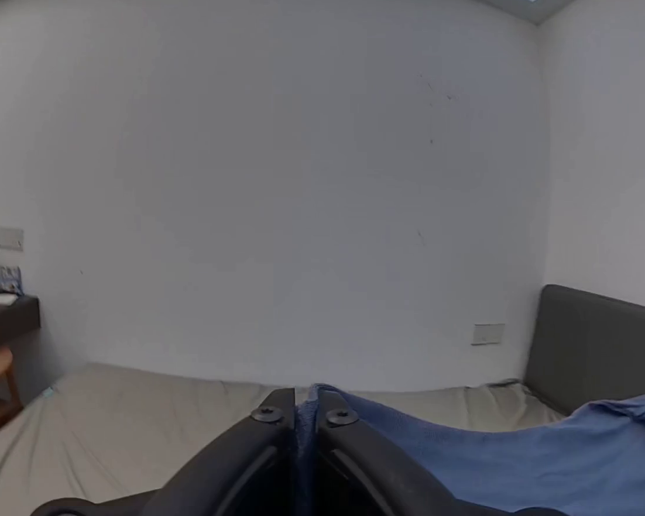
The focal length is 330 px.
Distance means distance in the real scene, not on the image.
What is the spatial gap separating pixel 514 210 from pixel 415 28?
91.7 centimetres

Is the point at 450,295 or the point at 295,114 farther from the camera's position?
the point at 450,295

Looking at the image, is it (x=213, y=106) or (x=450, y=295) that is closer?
(x=213, y=106)

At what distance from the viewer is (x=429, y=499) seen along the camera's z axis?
5.4cm

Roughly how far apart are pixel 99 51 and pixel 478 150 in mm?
1705

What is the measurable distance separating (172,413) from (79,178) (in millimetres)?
984

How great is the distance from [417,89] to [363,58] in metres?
0.26

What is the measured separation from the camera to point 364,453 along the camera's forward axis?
0.237ft

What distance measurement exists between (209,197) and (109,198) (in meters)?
0.42

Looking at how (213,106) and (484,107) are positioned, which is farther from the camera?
(484,107)

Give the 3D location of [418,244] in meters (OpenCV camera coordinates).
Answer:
(0.378, -0.053, 1.282)

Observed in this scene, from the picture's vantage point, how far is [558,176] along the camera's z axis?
4.213 ft

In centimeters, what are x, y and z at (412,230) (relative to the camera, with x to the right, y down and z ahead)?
(35.5, -10.7, 127.4)

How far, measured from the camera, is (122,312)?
1.17 m

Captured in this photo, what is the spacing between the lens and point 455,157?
49.97 inches

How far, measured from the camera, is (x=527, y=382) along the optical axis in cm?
132.8

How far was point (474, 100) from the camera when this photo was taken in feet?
4.12

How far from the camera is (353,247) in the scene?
4.109ft

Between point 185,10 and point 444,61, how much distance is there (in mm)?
1136

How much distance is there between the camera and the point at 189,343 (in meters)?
1.22

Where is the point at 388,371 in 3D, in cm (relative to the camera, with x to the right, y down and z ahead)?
(27.7, 47.3, 131.9)
